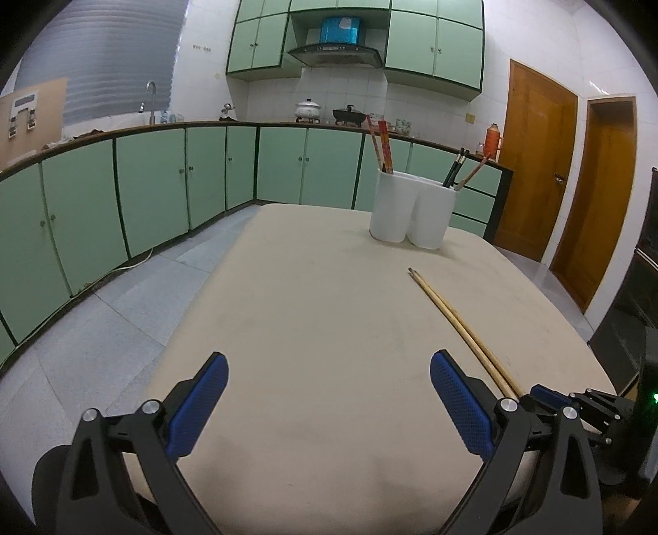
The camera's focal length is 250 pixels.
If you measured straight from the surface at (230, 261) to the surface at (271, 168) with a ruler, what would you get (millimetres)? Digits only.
2001
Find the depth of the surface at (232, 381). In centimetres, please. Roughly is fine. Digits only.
17
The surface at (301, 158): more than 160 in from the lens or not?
no
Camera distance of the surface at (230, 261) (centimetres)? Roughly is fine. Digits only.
33
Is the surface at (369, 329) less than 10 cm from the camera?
no
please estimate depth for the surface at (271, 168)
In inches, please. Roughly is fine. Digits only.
80
